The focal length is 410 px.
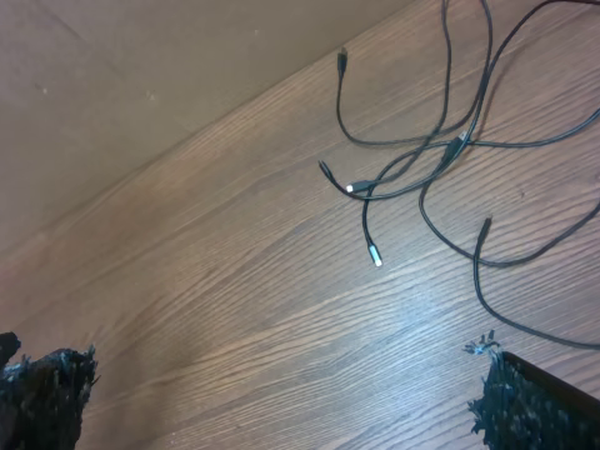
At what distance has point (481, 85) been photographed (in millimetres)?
565

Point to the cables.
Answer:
(458, 150)

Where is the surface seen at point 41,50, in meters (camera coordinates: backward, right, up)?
(-0.514, -0.335, 0.227)

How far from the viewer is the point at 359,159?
0.600 m

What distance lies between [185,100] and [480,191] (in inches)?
18.57

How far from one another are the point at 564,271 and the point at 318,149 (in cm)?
36.2

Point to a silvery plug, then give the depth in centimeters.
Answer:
[376, 258], 54.6 centimeters

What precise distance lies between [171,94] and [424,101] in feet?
1.283

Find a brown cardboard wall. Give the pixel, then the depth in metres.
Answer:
(46,114), 0.595 metres

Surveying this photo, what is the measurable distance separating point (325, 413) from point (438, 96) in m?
0.459

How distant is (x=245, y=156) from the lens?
67.7cm

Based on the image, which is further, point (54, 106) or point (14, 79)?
point (54, 106)

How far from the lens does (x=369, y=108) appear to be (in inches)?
24.39

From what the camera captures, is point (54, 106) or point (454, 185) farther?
point (54, 106)

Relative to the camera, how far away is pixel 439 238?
52.6cm

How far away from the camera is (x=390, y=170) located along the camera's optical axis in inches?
22.72

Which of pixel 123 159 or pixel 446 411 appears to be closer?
pixel 446 411

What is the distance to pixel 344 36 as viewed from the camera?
0.662 meters

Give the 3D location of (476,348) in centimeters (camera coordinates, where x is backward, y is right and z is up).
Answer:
(-47.1, 20.4, -14.2)

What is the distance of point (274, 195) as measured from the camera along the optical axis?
634mm
